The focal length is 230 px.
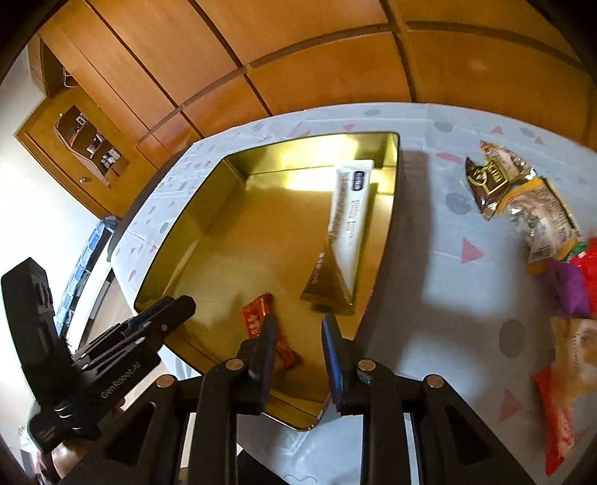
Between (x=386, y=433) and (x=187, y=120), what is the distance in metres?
0.985

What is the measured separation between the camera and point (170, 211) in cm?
47.8

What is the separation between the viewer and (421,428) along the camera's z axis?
0.053 m

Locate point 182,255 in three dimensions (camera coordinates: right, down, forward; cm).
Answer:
(-17.1, -0.8, 31.2)

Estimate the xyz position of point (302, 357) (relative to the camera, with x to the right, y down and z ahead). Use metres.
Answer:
(0.005, 0.083, 0.184)

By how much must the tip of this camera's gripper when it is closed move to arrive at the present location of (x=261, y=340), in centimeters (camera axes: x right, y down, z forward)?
(-1.7, -0.2, -3.5)

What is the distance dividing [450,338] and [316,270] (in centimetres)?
12.6

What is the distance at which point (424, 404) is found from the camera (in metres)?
0.058

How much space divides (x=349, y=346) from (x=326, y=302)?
3.72 inches

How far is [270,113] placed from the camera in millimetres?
533

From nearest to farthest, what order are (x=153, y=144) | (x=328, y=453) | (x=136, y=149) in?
1. (x=328, y=453)
2. (x=153, y=144)
3. (x=136, y=149)

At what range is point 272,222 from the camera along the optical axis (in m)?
0.282

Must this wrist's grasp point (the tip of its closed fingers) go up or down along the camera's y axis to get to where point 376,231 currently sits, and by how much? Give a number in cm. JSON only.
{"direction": "up", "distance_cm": 6.5}

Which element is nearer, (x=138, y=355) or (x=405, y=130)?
(x=138, y=355)

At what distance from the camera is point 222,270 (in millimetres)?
276

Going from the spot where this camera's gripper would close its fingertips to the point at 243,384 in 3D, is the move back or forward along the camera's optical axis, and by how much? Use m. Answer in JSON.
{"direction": "back", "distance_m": 0.059}

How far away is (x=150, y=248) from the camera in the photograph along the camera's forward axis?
1.419 feet

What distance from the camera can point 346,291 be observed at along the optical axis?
183 millimetres

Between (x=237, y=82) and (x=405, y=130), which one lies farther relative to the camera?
(x=237, y=82)

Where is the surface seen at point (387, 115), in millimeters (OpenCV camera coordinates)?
(154, -248, 312)

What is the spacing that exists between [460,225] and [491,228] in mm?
37

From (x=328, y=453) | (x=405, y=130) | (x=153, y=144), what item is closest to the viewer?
(x=328, y=453)

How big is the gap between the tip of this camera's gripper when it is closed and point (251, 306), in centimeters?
9.1

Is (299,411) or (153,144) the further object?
(153,144)

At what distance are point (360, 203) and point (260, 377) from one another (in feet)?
0.624

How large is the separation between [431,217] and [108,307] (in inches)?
98.50

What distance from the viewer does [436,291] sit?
16.5 centimetres
